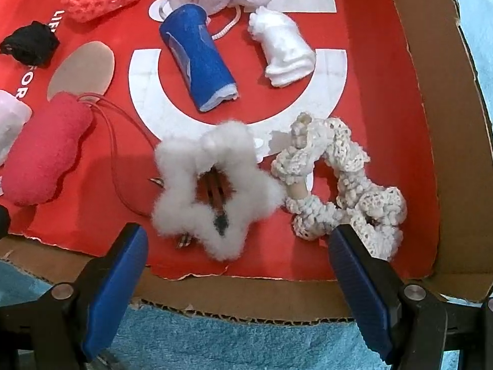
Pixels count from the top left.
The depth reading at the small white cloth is 16 cm.
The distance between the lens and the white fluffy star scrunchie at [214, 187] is 15 cm.
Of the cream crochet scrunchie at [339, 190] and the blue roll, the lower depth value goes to the cream crochet scrunchie.
